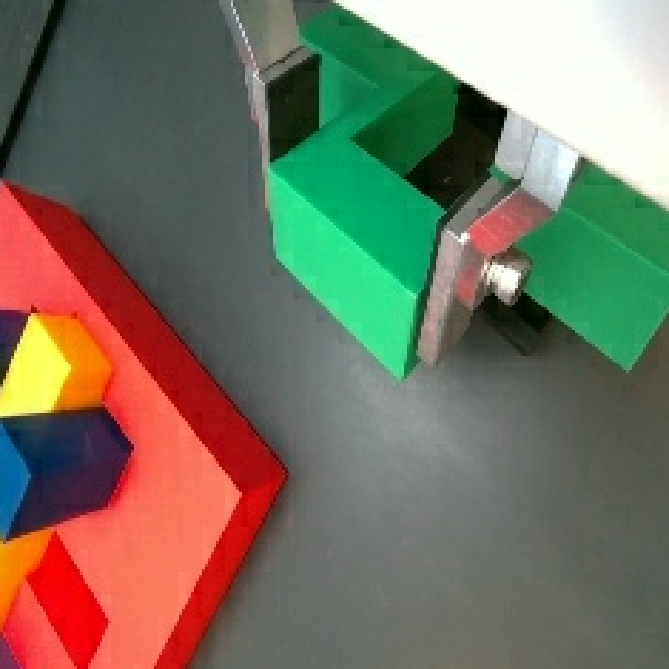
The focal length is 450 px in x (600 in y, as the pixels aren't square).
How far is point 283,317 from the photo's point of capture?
0.27 meters

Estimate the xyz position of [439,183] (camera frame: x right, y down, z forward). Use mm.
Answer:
(55, -59, 235)

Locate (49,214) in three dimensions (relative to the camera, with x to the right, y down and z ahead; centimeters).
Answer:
(-19.3, -6.1, 29.9)

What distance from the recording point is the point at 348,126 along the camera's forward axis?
167mm

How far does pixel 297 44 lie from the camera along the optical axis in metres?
0.15

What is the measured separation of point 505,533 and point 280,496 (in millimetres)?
126

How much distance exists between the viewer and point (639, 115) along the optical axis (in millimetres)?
61

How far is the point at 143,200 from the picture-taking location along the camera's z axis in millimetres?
315

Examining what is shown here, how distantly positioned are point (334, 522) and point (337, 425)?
42 millimetres

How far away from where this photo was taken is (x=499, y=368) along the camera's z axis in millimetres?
227

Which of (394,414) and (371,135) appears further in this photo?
(394,414)

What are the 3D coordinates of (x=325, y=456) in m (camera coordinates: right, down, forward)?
(-0.005, 0.053, 0.258)

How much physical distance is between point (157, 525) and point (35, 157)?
0.878 ft

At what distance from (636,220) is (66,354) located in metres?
0.25

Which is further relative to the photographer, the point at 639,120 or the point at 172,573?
the point at 172,573

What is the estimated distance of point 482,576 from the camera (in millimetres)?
225

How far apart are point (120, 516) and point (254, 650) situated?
102mm

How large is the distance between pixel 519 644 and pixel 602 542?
0.06 meters

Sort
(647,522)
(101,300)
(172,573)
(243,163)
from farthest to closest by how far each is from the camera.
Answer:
1. (243,163)
2. (101,300)
3. (172,573)
4. (647,522)

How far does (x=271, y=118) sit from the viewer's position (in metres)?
0.15

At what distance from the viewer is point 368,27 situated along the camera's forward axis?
8.17 inches

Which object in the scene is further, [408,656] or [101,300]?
[101,300]

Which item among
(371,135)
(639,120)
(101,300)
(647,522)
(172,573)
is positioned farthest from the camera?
(101,300)
